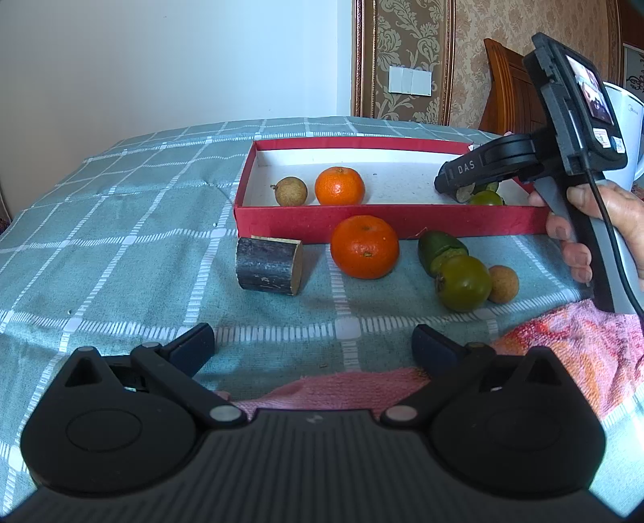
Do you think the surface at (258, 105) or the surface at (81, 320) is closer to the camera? The surface at (81, 320).
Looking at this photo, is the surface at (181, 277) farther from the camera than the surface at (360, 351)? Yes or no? Yes.
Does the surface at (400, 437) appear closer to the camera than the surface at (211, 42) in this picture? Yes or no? Yes.
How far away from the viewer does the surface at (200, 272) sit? 195 mm.
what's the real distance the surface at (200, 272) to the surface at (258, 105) 761 mm.
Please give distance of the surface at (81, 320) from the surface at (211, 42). 814 mm.
